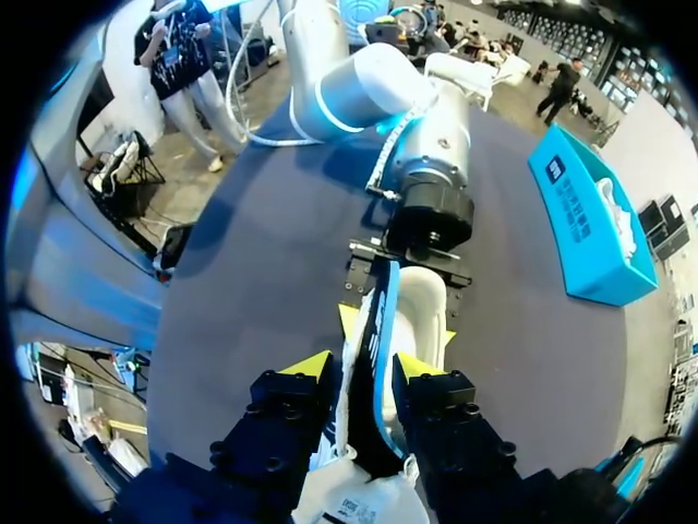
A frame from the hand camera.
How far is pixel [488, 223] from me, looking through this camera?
331 mm
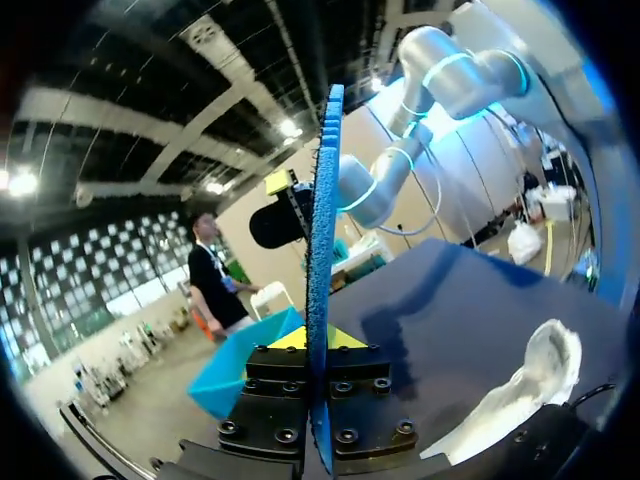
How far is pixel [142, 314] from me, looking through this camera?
5101 mm
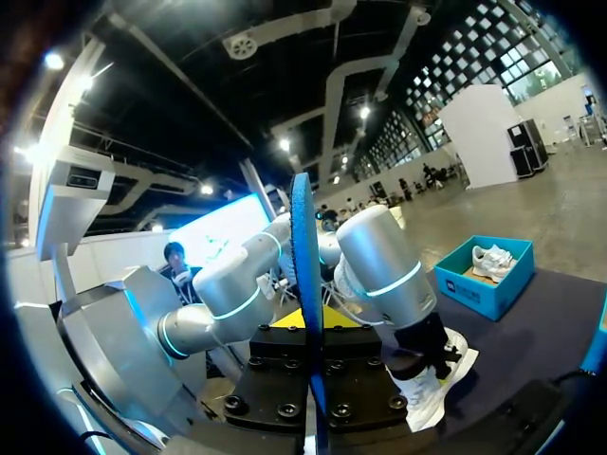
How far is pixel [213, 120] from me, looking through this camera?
4157 mm
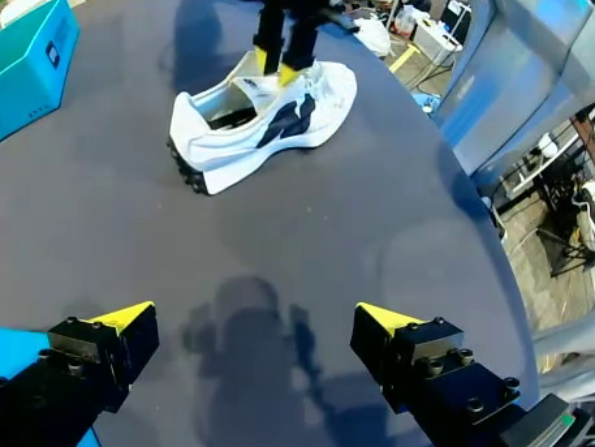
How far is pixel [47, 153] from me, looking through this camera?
301 mm
